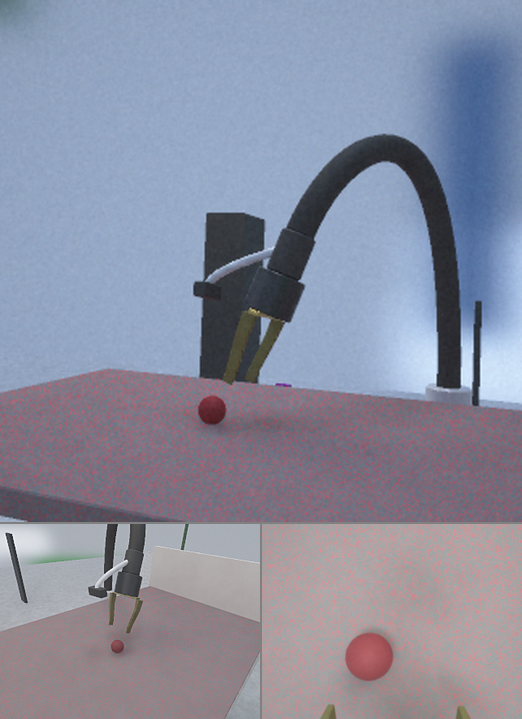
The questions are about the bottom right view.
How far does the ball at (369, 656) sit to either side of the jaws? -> Approximately 2.1 centimetres left.
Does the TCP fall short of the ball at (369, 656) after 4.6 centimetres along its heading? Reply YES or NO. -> NO
